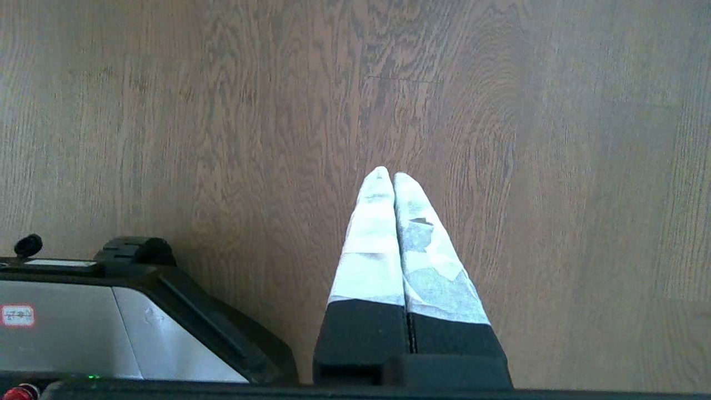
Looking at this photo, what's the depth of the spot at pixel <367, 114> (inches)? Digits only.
23
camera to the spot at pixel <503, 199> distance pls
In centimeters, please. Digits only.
59
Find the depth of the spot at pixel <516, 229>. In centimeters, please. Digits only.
59
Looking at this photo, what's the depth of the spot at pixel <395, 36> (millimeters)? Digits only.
561
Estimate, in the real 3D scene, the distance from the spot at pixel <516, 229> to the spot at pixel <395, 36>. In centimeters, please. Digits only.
37
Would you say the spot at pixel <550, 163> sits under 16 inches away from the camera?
no
